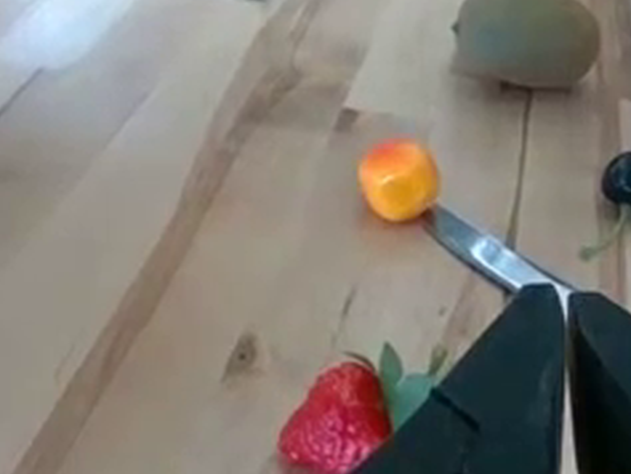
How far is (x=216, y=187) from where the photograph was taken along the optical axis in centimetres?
36.2

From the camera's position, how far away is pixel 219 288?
0.317 m

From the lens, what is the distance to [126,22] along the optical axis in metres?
0.472

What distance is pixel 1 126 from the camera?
1.301 feet

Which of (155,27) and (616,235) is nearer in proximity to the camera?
(616,235)

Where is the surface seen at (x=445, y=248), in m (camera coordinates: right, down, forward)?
(0.050, 0.005, 0.329)

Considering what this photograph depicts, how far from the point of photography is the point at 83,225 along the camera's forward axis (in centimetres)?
34.6

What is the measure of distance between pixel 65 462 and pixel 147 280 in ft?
0.244

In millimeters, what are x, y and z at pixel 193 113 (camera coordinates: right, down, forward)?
(-53, -56, 404)

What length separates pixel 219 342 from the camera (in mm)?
298

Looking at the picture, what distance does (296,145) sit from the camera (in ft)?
1.261

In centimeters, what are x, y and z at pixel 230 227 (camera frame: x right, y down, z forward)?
(-3.1, -0.4, 34.2)

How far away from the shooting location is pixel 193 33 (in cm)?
46.2

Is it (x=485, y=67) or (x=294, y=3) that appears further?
(x=294, y=3)

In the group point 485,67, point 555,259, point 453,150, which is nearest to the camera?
point 555,259

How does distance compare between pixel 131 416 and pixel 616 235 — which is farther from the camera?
pixel 616 235

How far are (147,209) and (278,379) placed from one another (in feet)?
0.334

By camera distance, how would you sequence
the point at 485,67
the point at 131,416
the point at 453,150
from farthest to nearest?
1. the point at 485,67
2. the point at 453,150
3. the point at 131,416

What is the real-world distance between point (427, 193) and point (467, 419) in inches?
10.49

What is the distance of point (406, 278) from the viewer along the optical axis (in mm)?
318

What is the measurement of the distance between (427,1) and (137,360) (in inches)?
11.55

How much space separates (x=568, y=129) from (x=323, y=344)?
0.174 metres

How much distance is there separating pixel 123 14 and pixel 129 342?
0.779ft
